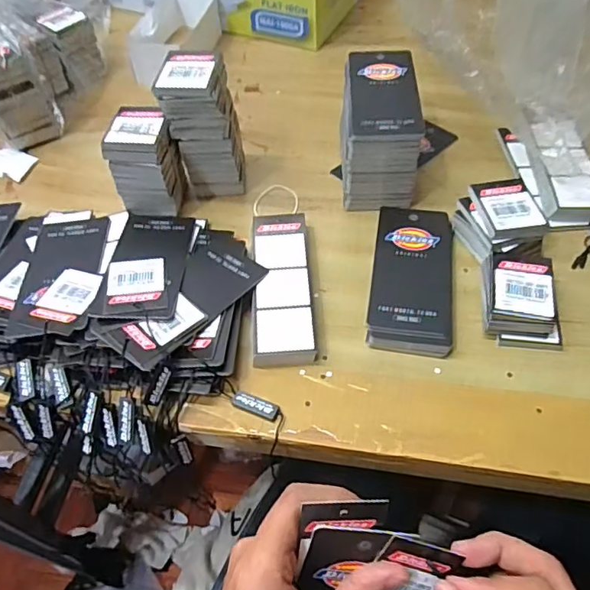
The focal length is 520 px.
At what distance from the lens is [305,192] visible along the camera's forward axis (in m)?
0.425

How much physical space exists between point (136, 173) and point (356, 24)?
0.350m

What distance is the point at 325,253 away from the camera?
384 millimetres

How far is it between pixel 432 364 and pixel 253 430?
0.383 ft

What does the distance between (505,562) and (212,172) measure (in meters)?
0.320

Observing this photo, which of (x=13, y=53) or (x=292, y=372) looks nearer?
(x=292, y=372)

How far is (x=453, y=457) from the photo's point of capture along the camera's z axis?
28.5 cm

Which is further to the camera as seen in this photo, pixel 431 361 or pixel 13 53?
pixel 13 53

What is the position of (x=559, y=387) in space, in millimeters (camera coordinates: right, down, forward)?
(157, 55, 307)

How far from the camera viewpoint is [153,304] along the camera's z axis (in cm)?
32.0

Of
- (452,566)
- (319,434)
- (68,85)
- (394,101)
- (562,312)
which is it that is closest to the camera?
(452,566)

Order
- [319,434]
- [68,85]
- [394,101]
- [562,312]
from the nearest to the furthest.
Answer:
[319,434] → [562,312] → [394,101] → [68,85]

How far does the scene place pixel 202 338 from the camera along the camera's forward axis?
1.039ft

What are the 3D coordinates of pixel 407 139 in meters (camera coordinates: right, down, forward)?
(0.078, -0.107, 0.369)

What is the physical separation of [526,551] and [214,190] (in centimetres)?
32.2

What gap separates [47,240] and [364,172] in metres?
0.232

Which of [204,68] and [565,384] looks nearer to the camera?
[565,384]

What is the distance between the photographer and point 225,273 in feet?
1.147

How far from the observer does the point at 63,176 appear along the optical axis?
0.456 meters

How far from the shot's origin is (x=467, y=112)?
1.560 ft

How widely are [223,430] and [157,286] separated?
101 mm

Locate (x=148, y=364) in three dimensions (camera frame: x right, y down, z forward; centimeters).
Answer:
(-8.3, 3.9, 29.6)

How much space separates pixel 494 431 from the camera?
0.293 m
